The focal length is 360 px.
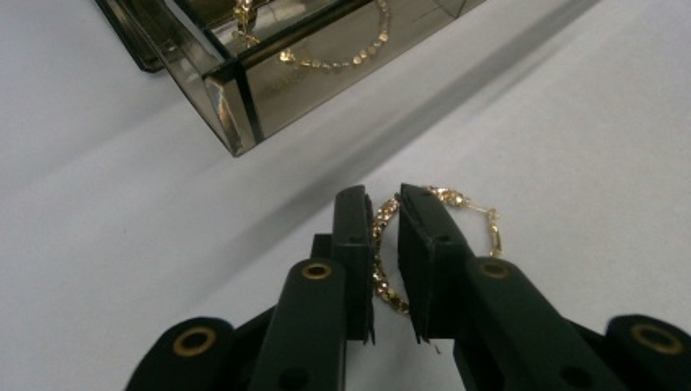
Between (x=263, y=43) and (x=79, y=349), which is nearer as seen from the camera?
(x=263, y=43)

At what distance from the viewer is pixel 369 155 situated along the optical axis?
12.6 centimetres

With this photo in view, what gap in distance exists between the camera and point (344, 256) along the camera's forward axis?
73 millimetres

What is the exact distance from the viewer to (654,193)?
127mm

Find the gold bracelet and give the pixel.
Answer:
(455, 197)

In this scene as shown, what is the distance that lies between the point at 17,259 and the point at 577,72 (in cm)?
21.3

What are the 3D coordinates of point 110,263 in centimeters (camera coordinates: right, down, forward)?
(-7.2, 2.0, 10.7)

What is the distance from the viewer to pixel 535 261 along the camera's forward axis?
0.375 feet

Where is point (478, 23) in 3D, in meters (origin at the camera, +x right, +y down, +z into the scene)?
(0.059, -0.076, 0.155)

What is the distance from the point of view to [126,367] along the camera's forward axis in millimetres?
96

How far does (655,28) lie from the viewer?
0.160 meters

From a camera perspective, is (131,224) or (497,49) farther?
(497,49)

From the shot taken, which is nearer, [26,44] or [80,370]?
[80,370]

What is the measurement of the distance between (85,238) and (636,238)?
7.09 inches

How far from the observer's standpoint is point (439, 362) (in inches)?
3.97

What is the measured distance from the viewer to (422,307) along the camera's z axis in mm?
78

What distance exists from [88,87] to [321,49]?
108mm

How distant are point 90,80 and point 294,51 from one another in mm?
109
